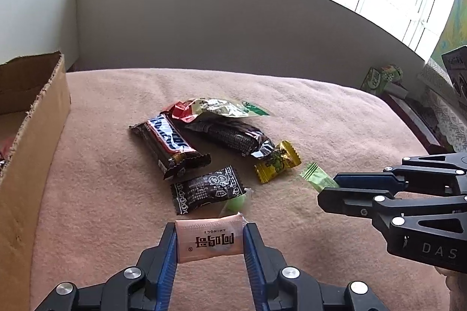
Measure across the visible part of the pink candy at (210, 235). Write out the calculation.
Actual size ≈ 2.1 cm
Edges: (209, 218), (213, 257)
Size in the image = √((213 - 209)² + (257 - 218)²) = 39 px
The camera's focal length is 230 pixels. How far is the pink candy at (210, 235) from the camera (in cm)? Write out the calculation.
Distance = focal length × actual size / size in the image = 230 × 2.1 / 39 = 12.4 cm
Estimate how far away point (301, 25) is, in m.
0.610
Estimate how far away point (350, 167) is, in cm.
22.5
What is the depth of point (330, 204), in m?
0.146
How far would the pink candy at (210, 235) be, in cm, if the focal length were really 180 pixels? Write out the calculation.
Distance = focal length × actual size / size in the image = 180 × 2.1 / 39 = 9.7 cm
